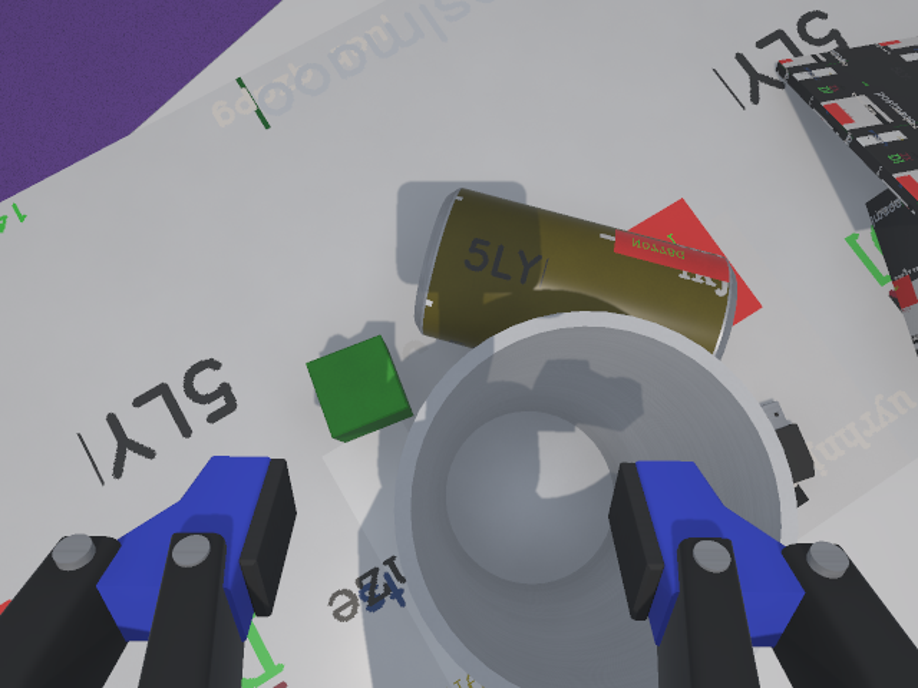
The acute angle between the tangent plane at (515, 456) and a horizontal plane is 0 degrees.
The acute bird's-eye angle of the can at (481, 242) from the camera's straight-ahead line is 74 degrees.
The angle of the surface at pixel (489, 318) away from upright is 41 degrees.
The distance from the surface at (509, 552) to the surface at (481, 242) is 14 centimeters.
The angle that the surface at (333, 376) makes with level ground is 0 degrees.
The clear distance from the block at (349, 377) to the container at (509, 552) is 2 centimeters.
